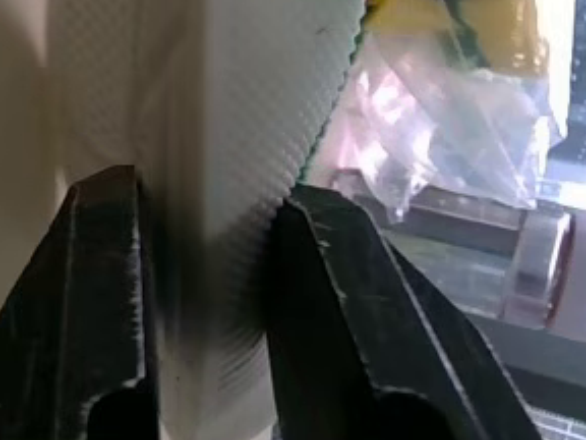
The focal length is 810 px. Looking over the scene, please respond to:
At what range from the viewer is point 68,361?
63 mm

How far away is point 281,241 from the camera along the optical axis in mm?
86

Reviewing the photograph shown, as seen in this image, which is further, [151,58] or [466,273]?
[466,273]

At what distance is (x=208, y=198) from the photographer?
78 mm

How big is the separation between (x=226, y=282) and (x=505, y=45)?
20.9 cm

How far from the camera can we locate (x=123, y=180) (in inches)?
3.38

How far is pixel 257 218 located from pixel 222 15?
0.022 metres

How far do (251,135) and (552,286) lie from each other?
0.313 metres

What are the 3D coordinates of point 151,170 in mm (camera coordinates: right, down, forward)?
(-15, -5, 85)

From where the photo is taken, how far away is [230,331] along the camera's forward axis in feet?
0.295

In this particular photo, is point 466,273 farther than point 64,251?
Yes

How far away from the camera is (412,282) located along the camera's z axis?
0.260 ft

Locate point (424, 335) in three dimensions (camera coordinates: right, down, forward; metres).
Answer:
(0.011, 0.010, 0.073)

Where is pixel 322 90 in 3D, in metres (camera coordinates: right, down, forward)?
(0.003, -0.013, 0.081)

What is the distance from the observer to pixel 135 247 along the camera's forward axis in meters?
0.074

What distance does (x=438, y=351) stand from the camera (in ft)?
0.235

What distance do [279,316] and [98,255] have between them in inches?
0.89

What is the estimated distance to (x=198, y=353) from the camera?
9.1 cm

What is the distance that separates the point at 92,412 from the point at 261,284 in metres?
0.031

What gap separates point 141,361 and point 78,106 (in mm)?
48
